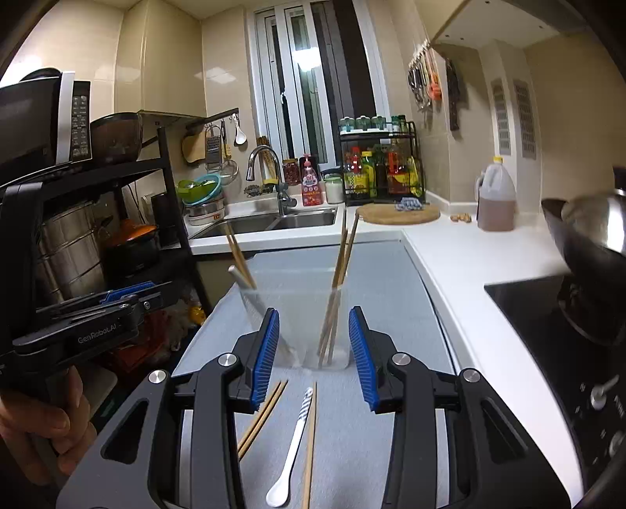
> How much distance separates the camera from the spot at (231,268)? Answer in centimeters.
Approx. 29.4 cm
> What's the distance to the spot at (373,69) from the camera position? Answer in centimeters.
Approx. 102.8 cm
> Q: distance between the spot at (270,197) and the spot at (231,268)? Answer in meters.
Approx. 1.120 m
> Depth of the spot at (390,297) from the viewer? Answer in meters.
Approx. 0.491 m
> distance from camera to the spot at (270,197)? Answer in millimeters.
Approx. 1346 mm
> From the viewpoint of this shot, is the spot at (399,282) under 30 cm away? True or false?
False
